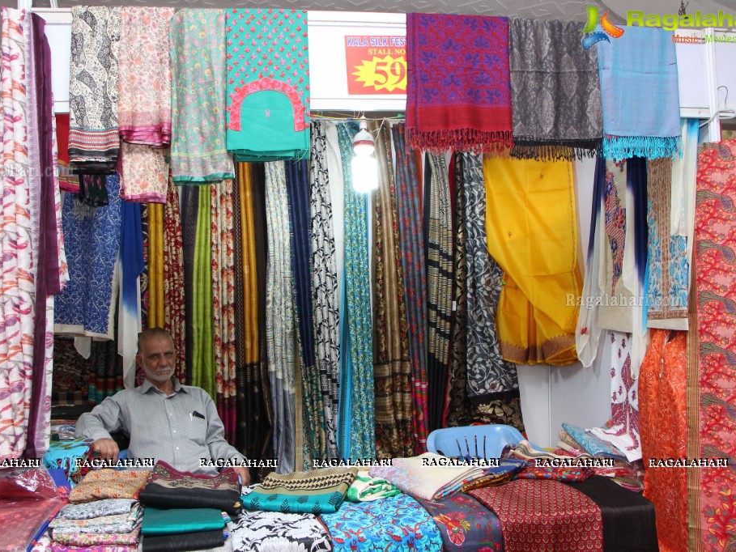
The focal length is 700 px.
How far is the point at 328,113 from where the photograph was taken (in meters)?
3.88

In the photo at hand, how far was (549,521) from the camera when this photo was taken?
2476 millimetres

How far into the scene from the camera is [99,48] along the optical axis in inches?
98.7

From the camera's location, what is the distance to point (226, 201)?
395cm

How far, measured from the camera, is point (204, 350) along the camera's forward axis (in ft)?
12.9

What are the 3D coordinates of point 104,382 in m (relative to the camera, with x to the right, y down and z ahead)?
(-1.51, 0.61, 3.97)

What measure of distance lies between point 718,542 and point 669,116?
1626 mm

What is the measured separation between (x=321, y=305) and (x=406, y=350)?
0.55 metres

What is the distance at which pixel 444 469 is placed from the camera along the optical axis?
2.72m

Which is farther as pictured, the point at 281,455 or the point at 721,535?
the point at 281,455

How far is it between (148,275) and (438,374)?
1.75 m

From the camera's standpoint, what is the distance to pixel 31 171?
7.93 ft

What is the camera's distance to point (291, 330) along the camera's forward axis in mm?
3941

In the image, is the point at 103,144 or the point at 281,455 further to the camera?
the point at 281,455

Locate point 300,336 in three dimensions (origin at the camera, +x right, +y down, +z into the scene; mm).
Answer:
(-378, 339, 3929)

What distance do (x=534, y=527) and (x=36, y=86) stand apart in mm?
2325

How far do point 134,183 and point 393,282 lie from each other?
1.86 metres

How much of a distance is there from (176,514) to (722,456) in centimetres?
198

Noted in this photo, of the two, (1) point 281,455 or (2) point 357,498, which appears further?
(1) point 281,455

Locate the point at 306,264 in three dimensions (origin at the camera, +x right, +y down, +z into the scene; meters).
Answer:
(-0.35, -0.07, 3.96)

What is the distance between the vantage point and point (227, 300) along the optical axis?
3.92 m
